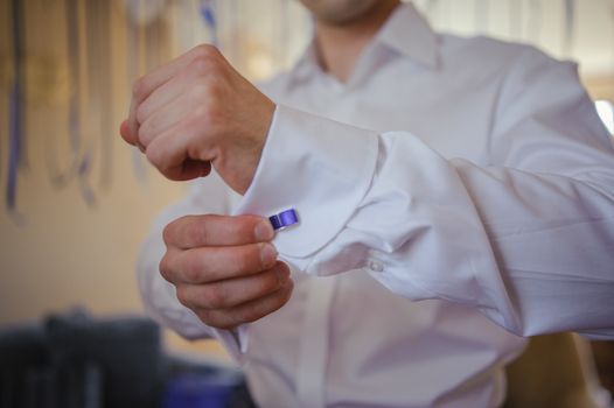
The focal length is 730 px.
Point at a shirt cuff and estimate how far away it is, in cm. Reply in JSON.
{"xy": [311, 177], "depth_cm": 54.2}
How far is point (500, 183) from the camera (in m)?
0.56
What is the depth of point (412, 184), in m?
0.53
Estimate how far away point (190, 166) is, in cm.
56.4
